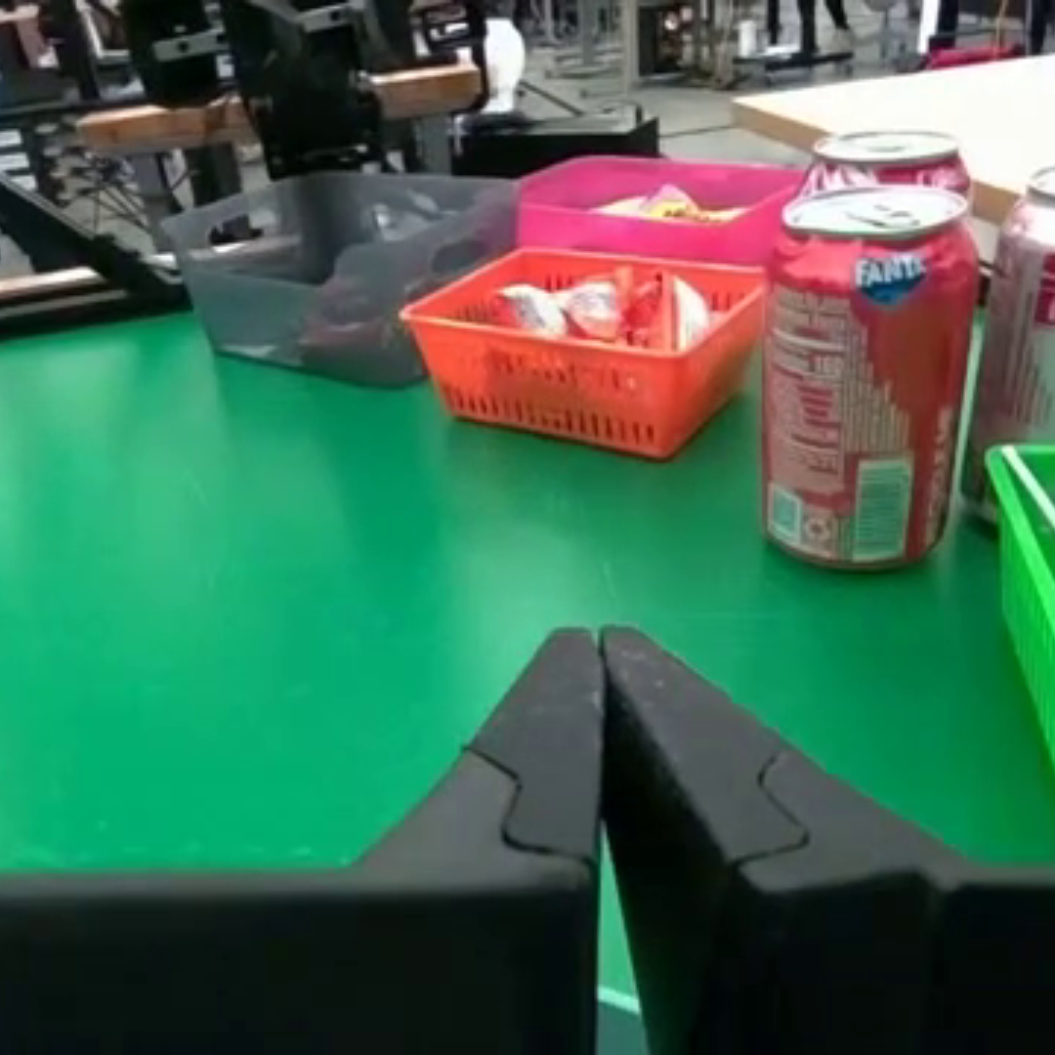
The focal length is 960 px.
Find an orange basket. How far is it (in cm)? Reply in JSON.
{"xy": [619, 397], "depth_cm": 41.1}
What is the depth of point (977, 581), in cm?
31.9
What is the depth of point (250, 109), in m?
0.631
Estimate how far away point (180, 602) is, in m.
0.362
